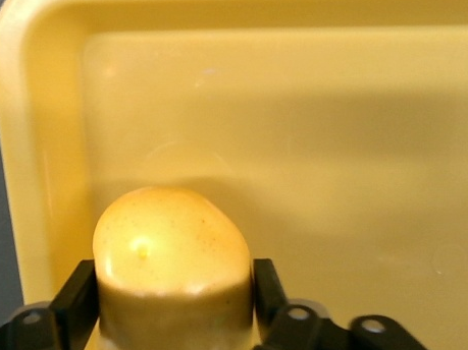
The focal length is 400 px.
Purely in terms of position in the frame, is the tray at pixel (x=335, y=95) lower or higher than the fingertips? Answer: higher
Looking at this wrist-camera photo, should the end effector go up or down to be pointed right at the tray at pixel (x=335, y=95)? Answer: up
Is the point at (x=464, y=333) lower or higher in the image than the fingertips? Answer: lower
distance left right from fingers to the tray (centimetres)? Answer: 6.8 to the right
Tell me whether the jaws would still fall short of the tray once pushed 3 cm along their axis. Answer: no
